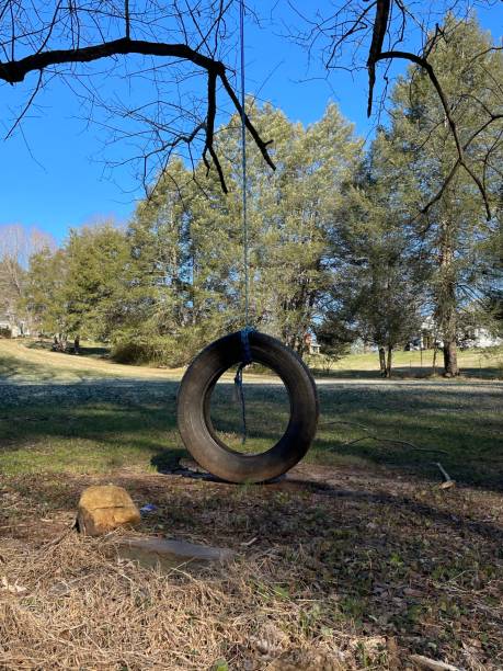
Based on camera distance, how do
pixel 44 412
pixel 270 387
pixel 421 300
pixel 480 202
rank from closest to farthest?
pixel 44 412, pixel 270 387, pixel 480 202, pixel 421 300

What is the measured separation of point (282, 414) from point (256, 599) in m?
7.36

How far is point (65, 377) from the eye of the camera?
69.6 feet

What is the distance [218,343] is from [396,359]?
40713 millimetres

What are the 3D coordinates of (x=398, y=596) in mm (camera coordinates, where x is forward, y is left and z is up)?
(2814, -710, -1264)

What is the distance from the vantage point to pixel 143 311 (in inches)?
1330

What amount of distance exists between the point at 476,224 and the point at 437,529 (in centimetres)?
2235

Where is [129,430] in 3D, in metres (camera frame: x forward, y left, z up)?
(8.12, 1.70, -1.32)

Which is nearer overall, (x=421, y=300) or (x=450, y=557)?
(x=450, y=557)

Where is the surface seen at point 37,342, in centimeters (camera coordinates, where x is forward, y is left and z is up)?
(4828, 1773, -59)

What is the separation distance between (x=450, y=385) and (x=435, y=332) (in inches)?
314

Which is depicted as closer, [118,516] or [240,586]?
[240,586]

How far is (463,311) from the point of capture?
24891 millimetres

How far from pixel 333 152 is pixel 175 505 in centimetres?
2943

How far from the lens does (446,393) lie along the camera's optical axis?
1445 centimetres

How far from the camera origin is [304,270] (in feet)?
101

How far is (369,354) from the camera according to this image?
4997 cm

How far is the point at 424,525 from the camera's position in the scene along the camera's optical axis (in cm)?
400

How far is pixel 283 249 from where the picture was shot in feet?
96.4

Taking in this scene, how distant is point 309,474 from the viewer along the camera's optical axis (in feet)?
18.7

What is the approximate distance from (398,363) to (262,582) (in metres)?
39.6

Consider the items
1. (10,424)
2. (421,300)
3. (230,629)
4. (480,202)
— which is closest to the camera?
(230,629)

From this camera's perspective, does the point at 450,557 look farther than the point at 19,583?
Yes
